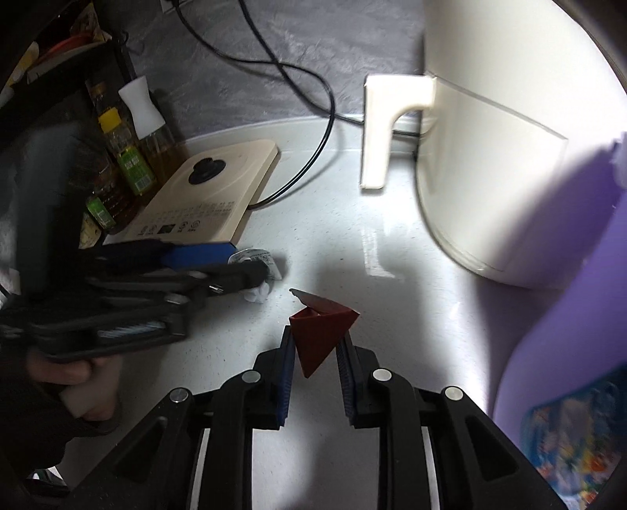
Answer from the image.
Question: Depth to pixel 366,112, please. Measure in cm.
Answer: 15.8 cm.

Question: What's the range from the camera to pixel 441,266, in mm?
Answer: 181 mm.

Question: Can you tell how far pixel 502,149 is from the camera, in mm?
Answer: 89 mm.

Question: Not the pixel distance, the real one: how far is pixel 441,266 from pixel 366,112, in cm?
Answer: 14.0 cm.

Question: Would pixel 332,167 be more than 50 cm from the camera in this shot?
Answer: No.

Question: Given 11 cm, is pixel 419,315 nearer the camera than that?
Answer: No.

